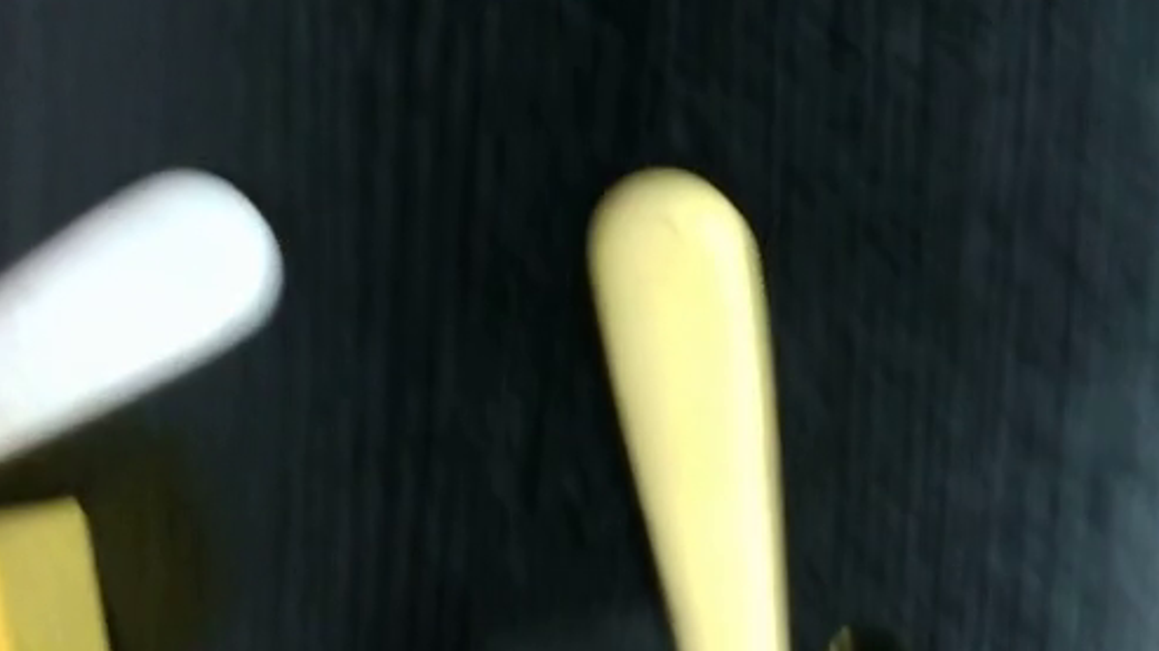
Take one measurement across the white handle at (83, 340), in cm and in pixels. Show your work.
Actual size ≈ 2.5 cm
Opposite edges: (36, 247), (119, 408)
Apparent size = √((119 - 36)² + (408 - 247)²) = 181 px
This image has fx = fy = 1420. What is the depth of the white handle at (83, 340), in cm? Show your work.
Depth = focal length × actual size / apparent size = 1420 × 2.5 / 181 = 19.6 cm
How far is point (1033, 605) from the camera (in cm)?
20.9
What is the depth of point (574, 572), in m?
0.207
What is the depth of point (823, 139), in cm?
19.6
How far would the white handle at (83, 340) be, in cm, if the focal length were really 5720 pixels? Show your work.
Depth = focal length × actual size / apparent size = 5720 × 2.5 / 181 = 79.0 cm
